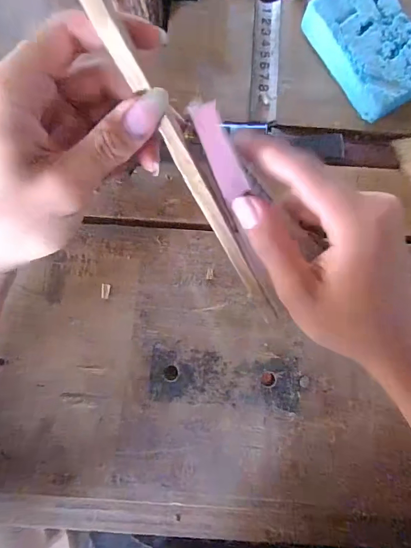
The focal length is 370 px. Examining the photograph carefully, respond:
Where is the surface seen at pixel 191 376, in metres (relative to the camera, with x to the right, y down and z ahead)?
(-0.010, 0.077, 0.278)

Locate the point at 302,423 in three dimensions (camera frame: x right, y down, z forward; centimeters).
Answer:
(7.1, 11.0, 27.3)

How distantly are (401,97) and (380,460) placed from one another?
0.266 meters

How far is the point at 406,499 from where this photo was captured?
25.8 centimetres

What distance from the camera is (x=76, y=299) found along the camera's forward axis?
0.288 meters

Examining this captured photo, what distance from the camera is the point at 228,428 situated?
273 mm

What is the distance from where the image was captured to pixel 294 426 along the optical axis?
0.273 metres

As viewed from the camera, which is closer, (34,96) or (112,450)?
(34,96)

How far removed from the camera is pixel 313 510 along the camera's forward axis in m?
0.265

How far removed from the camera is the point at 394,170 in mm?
297

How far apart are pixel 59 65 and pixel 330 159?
207 millimetres

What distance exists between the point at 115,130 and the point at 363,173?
0.207 metres

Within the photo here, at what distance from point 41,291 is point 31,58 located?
0.547ft

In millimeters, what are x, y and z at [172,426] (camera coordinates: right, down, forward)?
(-24, 113, 274)

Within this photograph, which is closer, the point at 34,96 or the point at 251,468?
the point at 34,96

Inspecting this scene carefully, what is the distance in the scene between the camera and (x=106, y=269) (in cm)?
28.9

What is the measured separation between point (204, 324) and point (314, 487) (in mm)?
140

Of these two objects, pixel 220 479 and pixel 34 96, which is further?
pixel 220 479

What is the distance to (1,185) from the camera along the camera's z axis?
0.587 feet

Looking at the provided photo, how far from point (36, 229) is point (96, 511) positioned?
0.717 feet

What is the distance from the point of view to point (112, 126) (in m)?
0.179
